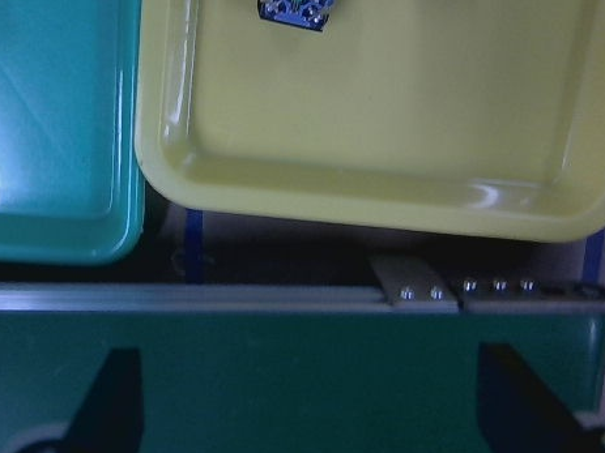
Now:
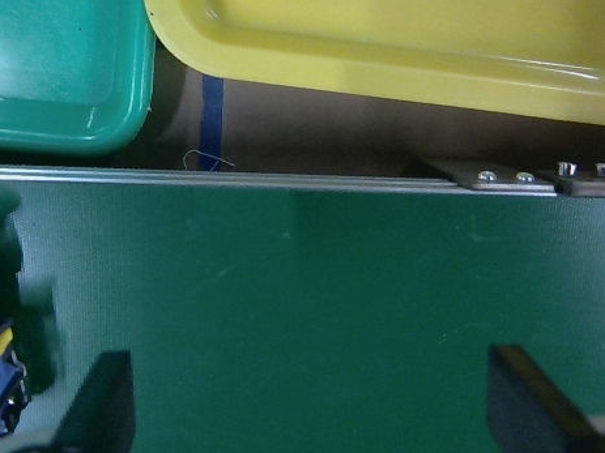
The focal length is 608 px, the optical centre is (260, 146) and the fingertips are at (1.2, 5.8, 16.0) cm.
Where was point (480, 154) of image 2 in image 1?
[412, 246]
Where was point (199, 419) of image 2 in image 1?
out of view
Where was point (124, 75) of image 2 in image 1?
[121, 198]
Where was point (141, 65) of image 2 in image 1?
[135, 195]
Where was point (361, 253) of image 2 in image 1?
[309, 360]
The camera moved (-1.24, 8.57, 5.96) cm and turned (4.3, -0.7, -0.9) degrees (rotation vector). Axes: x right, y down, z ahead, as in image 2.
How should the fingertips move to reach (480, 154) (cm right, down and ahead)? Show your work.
Same point in image 1: (412, 246)
Lens distortion: small
With the camera's turn undone = (412, 246) rotated by (-4.3, 0.7, 0.9) degrees = (420, 296)
Shift in y = 296 - 154 = 142 px
Pixels from centre = 296 - 146 = 150 px
Depth = (focal length * move down - pixels from centre * move ahead) / shift = (608 * 8.57 - 150 * 5.96) / 142 = (5210.56 - 894) / 142 = 4316.56 / 142 = 30.4 cm
Right of the camera = (x - centre x) * depth / focal length = (480 - 260) * 30.4 / 608 = 11.0 cm
Down from the camera = (y - centre y) * depth / focal length = (154 - 146) * 30.4 / 608 = 0.4 cm
Offset = (right, down, depth) - fingertips = (11.0, 0.4, 30.4) - (1.2, 5.8, 16.0) = (9.8, -5.4, 14.4) cm
Between the fingers? no
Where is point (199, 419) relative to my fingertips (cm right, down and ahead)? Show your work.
Same point in image 1: out of view, so can't triangulate
Depth: about 23.3 cm
Right of the camera = (x - centre x) * depth / focal length = (199 - 260) * 23.3 / 608 = -2.3 cm
Down from the camera = (y - centre y) * depth / focal length = (419 - 146) * 23.3 / 608 = 10.5 cm
Offset = (right, down, depth) - fingertips = (-2.3, 10.5, 23.3) - (1.2, 5.8, 16.0) = (-3.5, 4.7, 7.3) cm
Between the fingers? no
